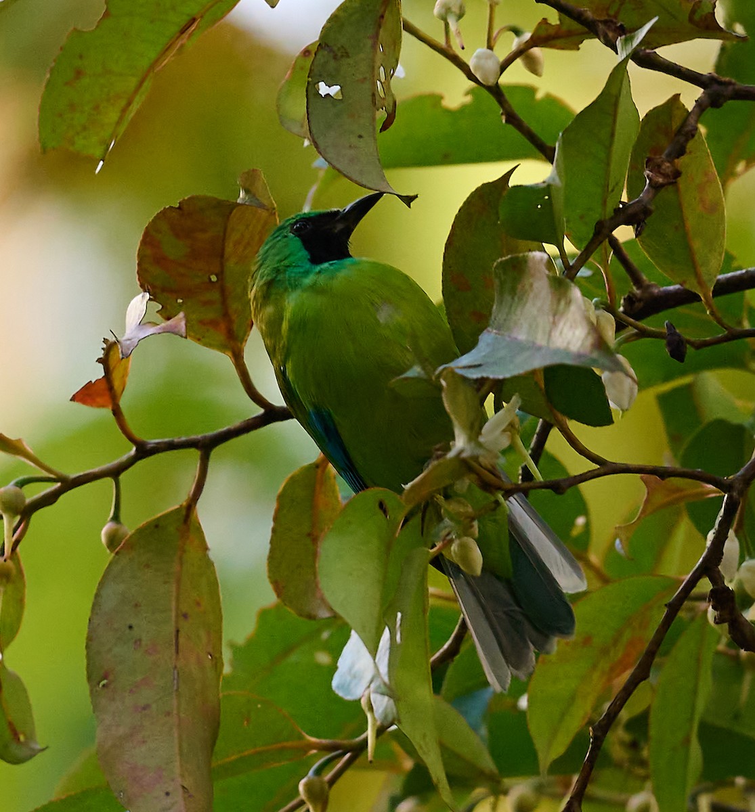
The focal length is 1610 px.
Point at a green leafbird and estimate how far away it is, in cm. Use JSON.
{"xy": [397, 425], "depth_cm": 59.0}
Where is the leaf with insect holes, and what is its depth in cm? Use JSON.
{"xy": [208, 263], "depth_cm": 53.1}
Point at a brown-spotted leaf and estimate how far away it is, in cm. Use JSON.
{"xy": [680, 204], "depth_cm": 46.4}
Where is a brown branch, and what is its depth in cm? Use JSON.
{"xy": [144, 455], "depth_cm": 52.5}
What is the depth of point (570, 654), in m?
0.522
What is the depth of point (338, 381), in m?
0.592
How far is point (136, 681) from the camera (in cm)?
48.2
